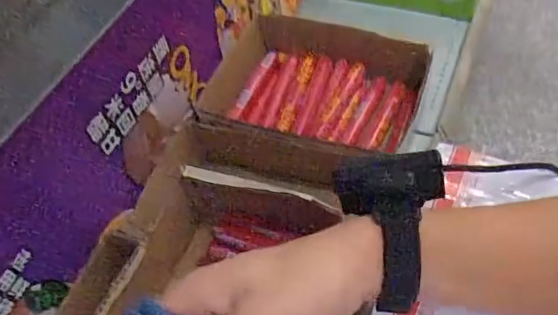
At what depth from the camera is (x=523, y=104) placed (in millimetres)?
1185

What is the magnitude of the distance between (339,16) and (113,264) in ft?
2.497

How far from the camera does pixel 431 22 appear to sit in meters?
1.075

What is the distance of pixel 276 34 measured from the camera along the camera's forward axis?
92.8cm

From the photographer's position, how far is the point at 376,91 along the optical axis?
0.897 meters

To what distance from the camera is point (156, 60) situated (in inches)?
28.11

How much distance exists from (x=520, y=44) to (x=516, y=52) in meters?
0.025

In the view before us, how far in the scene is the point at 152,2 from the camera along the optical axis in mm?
714

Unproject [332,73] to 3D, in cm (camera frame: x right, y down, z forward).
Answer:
(9.9, -15.1, 90.5)

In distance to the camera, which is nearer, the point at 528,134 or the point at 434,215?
the point at 434,215

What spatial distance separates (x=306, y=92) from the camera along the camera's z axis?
2.966 feet

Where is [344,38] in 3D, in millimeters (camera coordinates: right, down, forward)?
(121, -214, 909)

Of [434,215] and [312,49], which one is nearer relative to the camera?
[434,215]

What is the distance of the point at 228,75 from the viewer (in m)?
0.888

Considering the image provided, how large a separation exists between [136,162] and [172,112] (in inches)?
4.07

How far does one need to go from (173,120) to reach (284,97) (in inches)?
8.21

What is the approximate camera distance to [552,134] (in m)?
1.057

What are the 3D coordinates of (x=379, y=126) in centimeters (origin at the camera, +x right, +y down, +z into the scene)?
(17.8, -5.5, 86.5)

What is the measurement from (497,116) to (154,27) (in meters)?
0.778

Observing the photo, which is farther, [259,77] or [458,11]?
[458,11]

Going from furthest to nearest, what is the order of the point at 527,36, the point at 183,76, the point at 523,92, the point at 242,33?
1. the point at 527,36
2. the point at 523,92
3. the point at 242,33
4. the point at 183,76

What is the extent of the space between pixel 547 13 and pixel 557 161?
59.1 cm

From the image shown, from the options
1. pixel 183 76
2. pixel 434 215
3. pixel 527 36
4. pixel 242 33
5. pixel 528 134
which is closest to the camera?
pixel 434 215
